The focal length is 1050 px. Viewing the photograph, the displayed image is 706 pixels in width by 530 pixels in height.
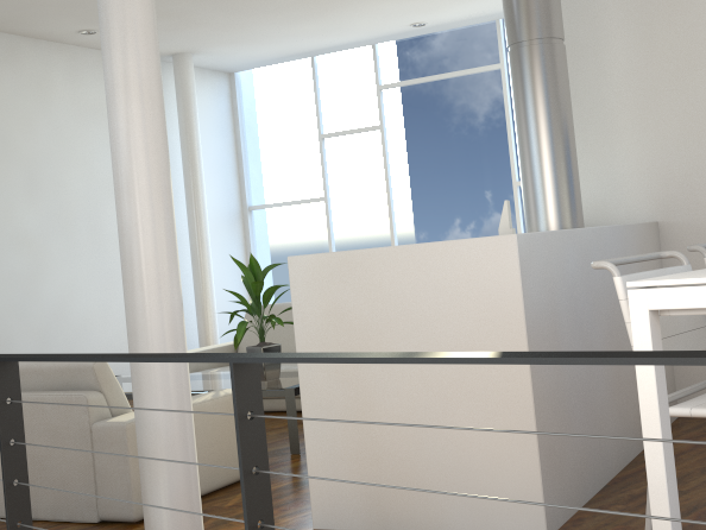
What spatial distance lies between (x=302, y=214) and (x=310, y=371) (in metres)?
5.21

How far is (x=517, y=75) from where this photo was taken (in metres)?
3.97

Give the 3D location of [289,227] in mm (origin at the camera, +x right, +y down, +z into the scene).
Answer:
(-512, -303, 8471)

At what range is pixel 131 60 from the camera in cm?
265

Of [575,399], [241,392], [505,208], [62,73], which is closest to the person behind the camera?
[241,392]

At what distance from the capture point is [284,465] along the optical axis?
4337 mm

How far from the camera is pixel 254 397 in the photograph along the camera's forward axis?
1.46m

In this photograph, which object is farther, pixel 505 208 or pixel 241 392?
pixel 505 208

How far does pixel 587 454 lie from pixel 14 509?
1.95 meters

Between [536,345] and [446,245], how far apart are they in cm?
38

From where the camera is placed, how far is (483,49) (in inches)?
300

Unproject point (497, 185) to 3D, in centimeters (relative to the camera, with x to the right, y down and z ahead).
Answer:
(105, -57, 763)

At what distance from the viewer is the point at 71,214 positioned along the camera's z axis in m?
6.88

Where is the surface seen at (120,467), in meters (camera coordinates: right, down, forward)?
(-0.78, 0.68, 3.56)

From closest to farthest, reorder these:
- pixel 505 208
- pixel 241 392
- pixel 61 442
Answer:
pixel 241 392, pixel 61 442, pixel 505 208

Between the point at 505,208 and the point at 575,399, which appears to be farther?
the point at 505,208

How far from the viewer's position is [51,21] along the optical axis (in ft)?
20.7

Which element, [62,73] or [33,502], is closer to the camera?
[33,502]

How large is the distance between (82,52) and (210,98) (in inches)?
57.1

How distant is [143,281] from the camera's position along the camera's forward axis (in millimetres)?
2653

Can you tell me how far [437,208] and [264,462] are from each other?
255 inches

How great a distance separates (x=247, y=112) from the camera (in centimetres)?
860

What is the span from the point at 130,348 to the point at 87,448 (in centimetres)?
107
